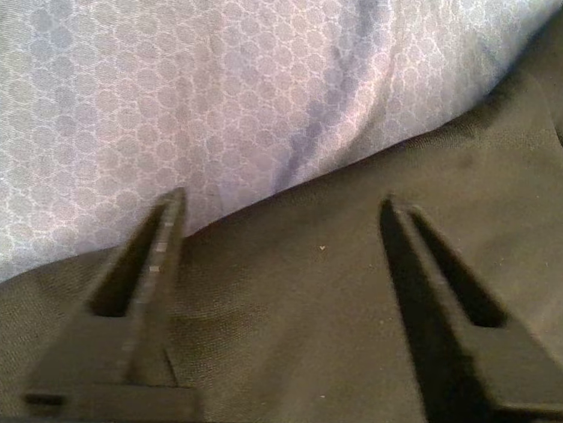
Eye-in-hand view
**What's the depth to the point at (203, 135) (meters)? Digits only.**
0.135

**hey which is further back, the point at (443, 192) or the sheet @ (78, 115)**
point at (443, 192)

**I'd like to know the distance between the point at (203, 135) and the sheet @ (78, 115). I need it in meters. Digits only.**
0.041

**How distant is the point at (24, 82) from the point at (12, 57) (meters)? Digits only.**
0.008

**What's the camera's distance to the point at (276, 313) (meters)? Digits only.**
0.137

